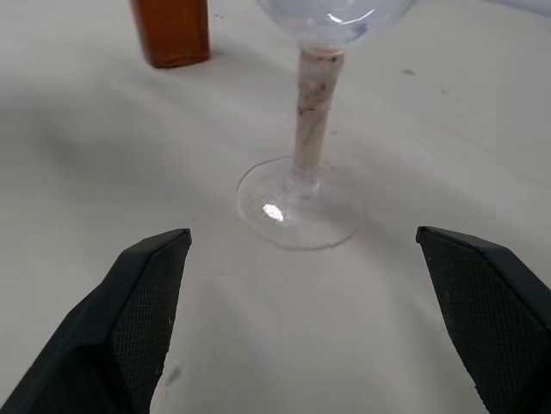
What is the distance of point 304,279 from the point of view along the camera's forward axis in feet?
0.519

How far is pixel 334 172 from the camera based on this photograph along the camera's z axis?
212mm

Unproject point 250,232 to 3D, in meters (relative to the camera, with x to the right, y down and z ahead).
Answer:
(-0.010, 0.013, 0.177)

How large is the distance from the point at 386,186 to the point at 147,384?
0.174 meters

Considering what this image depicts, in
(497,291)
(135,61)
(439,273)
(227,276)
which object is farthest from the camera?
(135,61)

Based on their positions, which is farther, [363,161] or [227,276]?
[363,161]

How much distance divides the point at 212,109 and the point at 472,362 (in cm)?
23.2

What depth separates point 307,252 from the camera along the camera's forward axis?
6.70 inches

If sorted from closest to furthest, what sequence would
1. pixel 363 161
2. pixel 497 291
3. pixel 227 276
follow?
1. pixel 497 291
2. pixel 227 276
3. pixel 363 161

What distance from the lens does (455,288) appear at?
83 mm

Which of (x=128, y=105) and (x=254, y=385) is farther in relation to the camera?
(x=128, y=105)

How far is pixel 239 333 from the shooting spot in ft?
0.434

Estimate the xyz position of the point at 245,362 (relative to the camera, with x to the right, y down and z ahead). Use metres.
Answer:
(-0.009, 0.056, 0.123)

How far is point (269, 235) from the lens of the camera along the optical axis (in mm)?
176

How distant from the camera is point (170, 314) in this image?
0.084 metres

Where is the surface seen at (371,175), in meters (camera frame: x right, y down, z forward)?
(0.063, -0.020, 0.212)

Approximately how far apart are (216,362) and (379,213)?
0.119 metres

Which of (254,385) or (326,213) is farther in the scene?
(326,213)

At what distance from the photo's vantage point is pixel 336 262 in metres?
0.166

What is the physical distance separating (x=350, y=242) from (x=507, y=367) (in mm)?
111

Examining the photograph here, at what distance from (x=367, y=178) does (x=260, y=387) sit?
5.43 inches

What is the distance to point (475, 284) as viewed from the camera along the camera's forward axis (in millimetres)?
75

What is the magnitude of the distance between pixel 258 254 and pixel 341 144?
109mm
